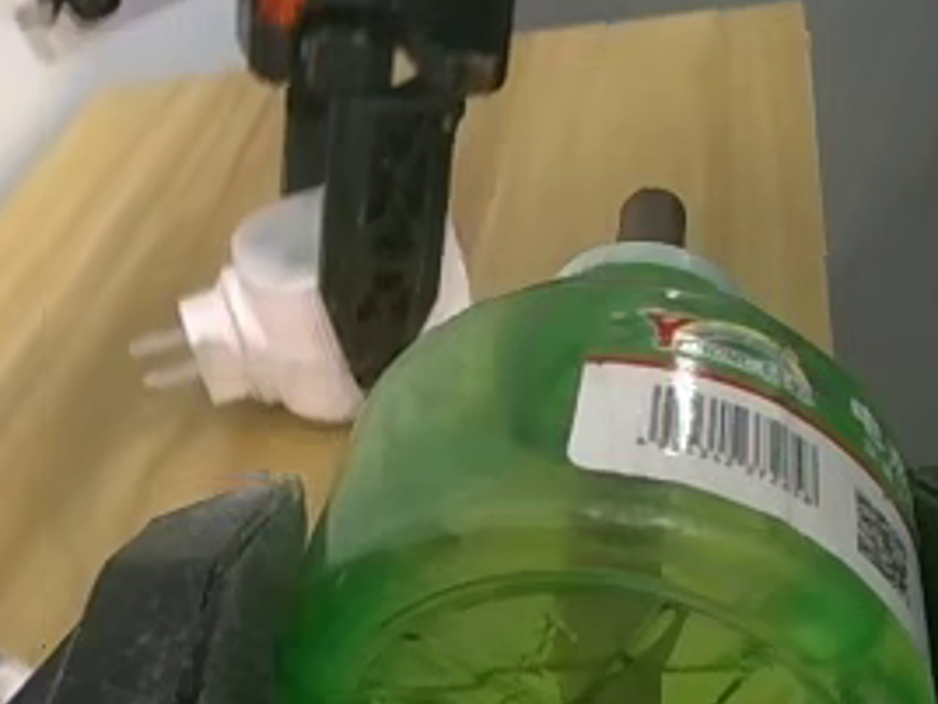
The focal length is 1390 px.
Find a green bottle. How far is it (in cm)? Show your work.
Position in the image: (607, 600)
Edge pixels: (293, 631), (917, 574)
Apparent size = √((917 − 293)² + (631 − 574)²) = 627 px
True size ≈ 3.9 cm
Depth = focal length × true size ÷ apparent size = 1390 × 3.9 ÷ 627 = 8.6 cm
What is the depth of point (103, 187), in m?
0.507
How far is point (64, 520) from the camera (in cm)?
34.3
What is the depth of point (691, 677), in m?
0.085
